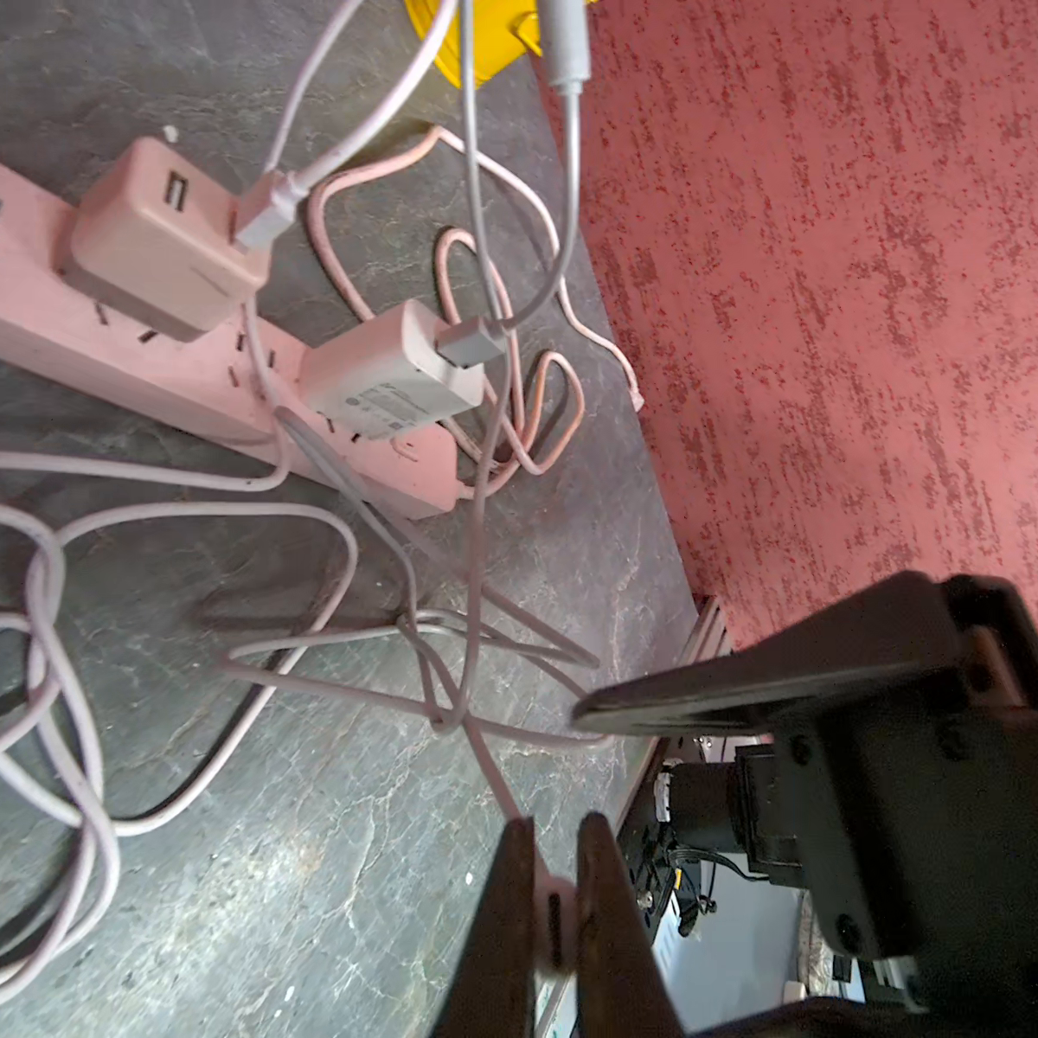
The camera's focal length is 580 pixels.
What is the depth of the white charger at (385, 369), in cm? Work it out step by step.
True size ≈ 4.4 cm
Opposite edges: (362, 323), (415, 426)
Size in pixels = √((415 − 362)² + (426 − 323)²) = 116 px
Distance = focal length × true size ÷ size in pixels = 580 × 4.4 ÷ 116 = 22.0 cm
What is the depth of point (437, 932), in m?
0.274
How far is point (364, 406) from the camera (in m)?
0.238
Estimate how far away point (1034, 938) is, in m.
0.106
